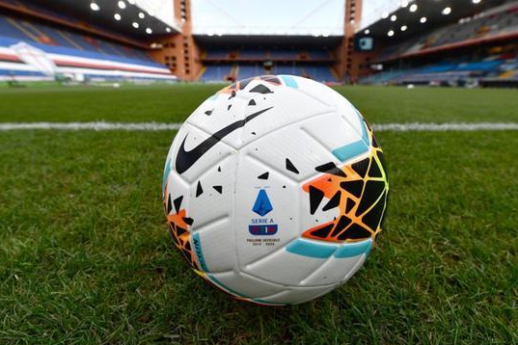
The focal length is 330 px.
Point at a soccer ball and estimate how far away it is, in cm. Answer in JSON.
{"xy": [275, 189], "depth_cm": 29.0}
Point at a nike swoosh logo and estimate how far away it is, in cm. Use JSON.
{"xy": [208, 144], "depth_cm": 31.7}
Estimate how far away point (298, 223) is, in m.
0.294
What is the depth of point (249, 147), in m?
0.302
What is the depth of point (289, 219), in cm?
29.3
